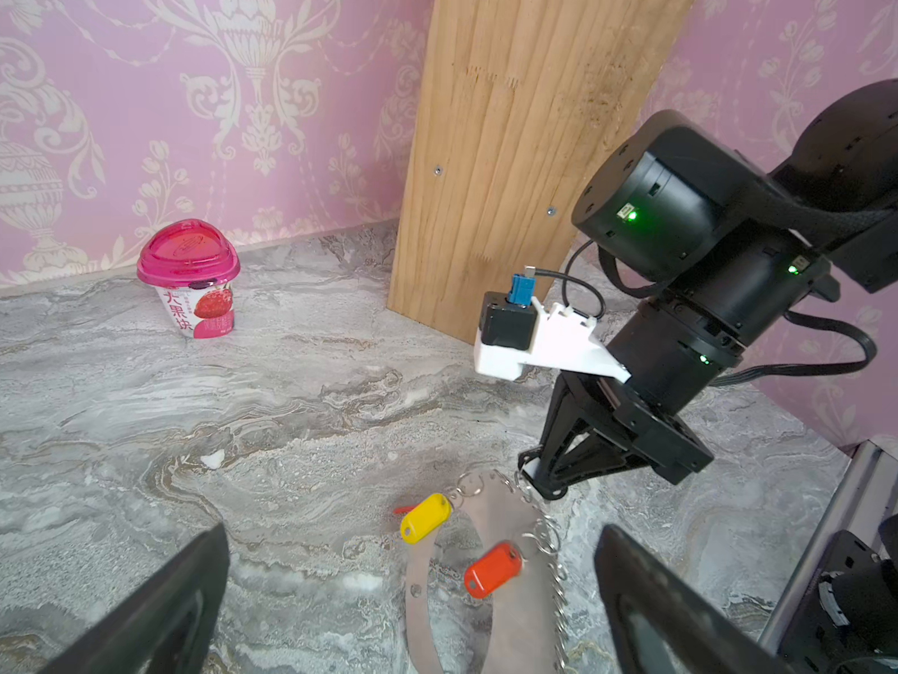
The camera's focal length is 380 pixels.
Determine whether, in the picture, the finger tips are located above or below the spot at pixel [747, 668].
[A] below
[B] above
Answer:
B
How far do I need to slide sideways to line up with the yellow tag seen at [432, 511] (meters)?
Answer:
right 0.018 m
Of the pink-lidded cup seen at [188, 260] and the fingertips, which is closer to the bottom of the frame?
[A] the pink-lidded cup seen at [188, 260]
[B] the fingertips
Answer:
B
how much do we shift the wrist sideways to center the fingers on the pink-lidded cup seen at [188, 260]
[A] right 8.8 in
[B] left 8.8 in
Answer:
B
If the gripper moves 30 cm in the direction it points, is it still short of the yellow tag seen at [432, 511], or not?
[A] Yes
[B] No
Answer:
B
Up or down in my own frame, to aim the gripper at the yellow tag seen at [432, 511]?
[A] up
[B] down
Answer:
B
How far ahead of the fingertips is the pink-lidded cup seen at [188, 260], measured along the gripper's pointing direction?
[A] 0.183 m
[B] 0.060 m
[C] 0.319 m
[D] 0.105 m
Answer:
C
